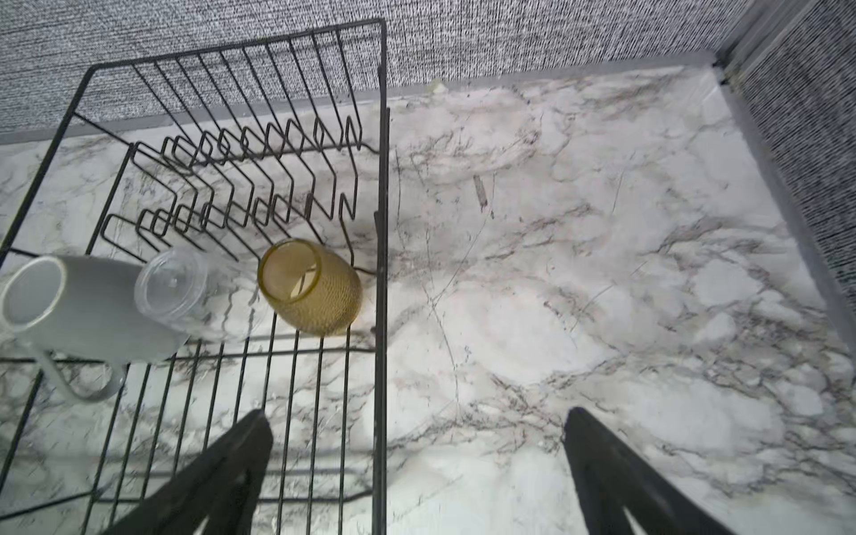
Pushing the dish rack at pixel (260, 166) to the grey mug at pixel (69, 310) moves it, in depth from the camera, closer
versus the dish rack at pixel (260, 166), the amber tumbler at pixel (310, 286) in camera depth: closer
The amber tumbler at pixel (310, 286), when compared with the grey mug at pixel (69, 310) in the photo, sits on the right.
from the camera's view, the dish rack at pixel (260, 166) is, relative to the grey mug at pixel (69, 310), on the right.
Toward the dish rack at pixel (260, 166), the grey mug at pixel (69, 310) must move in the image in this vertical direction: up.
